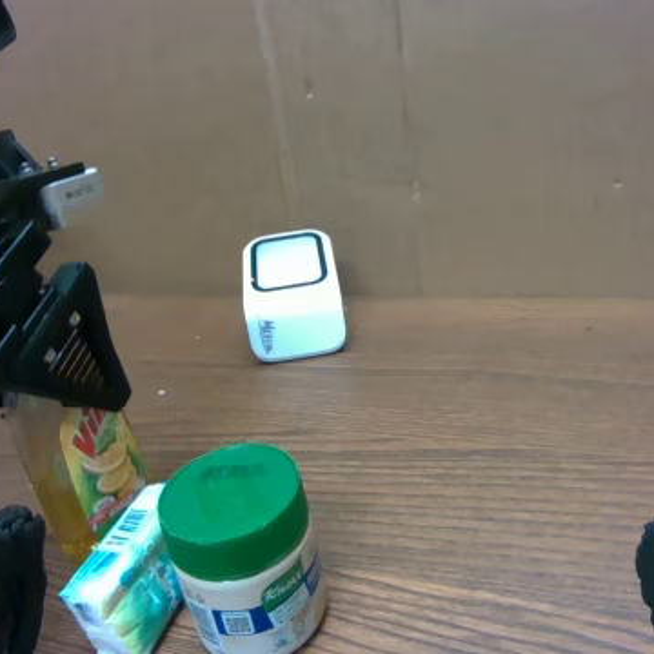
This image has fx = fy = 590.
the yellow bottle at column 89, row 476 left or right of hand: Left.
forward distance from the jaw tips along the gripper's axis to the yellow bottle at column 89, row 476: 17.5 cm.
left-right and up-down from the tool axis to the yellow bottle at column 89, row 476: 14.3 cm to the left, 13.0 cm down.
